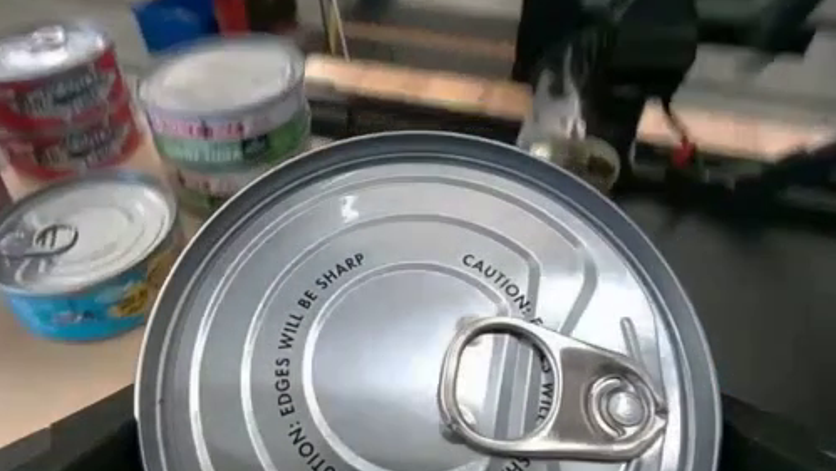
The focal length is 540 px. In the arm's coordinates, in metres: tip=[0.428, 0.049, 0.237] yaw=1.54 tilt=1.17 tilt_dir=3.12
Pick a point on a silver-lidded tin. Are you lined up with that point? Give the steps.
Silver-lidded tin: pixel (419, 376)
Spot straight below the gripper: (413, 383)
Error right in the picture: about -0.002 m
Error up in the picture: about -0.015 m
Picture right, in the arm's axes = (cos(yaw), sin(yaw)) = (cos(1.54), sin(1.54)) = (0.031, 1.000)
Picture up, in the arm's axes = (-sin(yaw), cos(yaw)) = (-1.000, 0.031)
Move = error right * picture right + error up * picture up = -0.002 * (0.031, 1.000) + (-0.015) * (-1.000, 0.031) = (0.015, -0.002) m
Goal = tip + move = (0.428, 0.049) + (0.015, -0.002) = (0.443, 0.047) m
Distance to move = sqrt(0.015^2 + (-0.002)^2) = 0.015 m
Lined up (within 0.02 m)? 0.015 < 0.02, so yes
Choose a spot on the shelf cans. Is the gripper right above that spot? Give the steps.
Shelf cans: pixel (74, 255)
Spot straight below the gripper: (413, 383)
Error right in the picture: about -0.130 m
Error up in the picture: about 0.104 m
Picture right, in the arm's axes = (cos(yaw), sin(yaw)) = (cos(1.54), sin(1.54)) = (0.031, 1.000)
Picture up, in the arm's axes = (-sin(yaw), cos(yaw)) = (-1.000, 0.031)
Move = error right * picture right + error up * picture up = -0.130 * (0.031, 1.000) + 0.104 * (-1.000, 0.031) = (-0.108, -0.127) m
Goal = tip + move = (0.428, 0.049) + (-0.108, -0.127) = (0.320, -0.078) m
Distance to move = sqrt((-0.108)^2 + (-0.127)^2) = 0.167 m
Lined up (within 0.02 m)? 0.167 >= 0.02, so no
